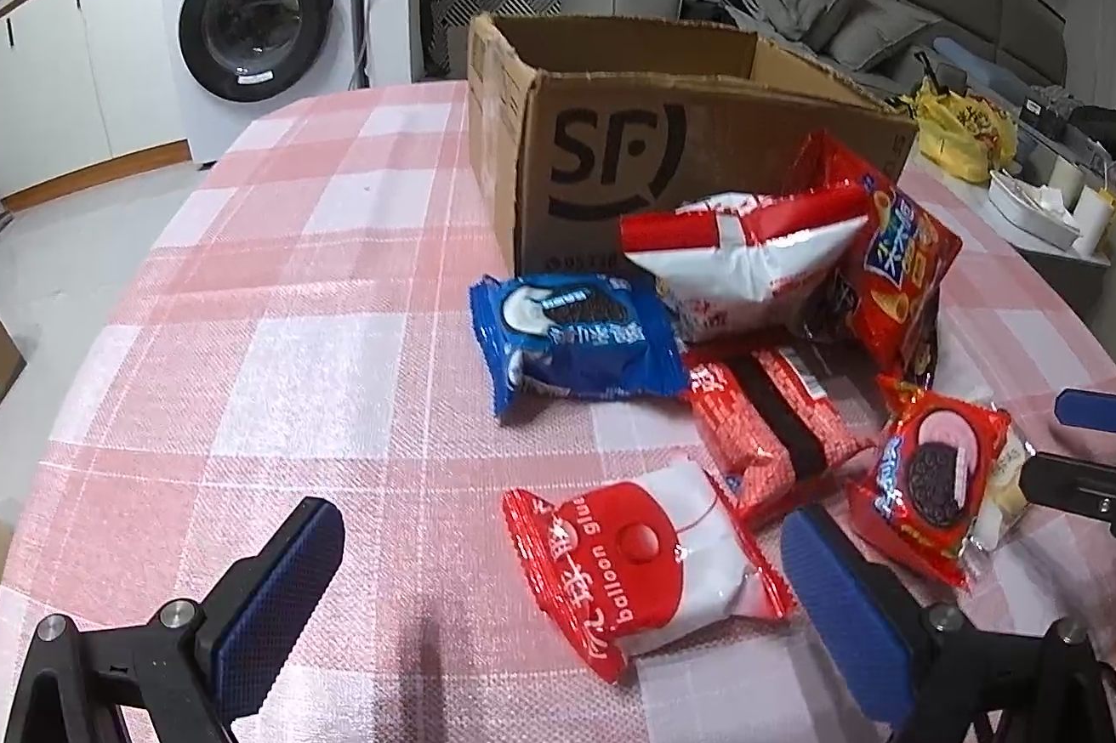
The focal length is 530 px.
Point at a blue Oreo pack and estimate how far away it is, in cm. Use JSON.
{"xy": [576, 338], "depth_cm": 22.9}
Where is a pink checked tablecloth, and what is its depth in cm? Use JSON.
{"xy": [261, 347], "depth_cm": 25.2}
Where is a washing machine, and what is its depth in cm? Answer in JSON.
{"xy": [261, 7], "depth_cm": 140.4}
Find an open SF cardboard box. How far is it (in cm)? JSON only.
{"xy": [618, 160], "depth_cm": 23.1}
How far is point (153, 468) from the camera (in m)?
0.191
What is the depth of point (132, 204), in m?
1.625
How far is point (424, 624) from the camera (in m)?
0.166
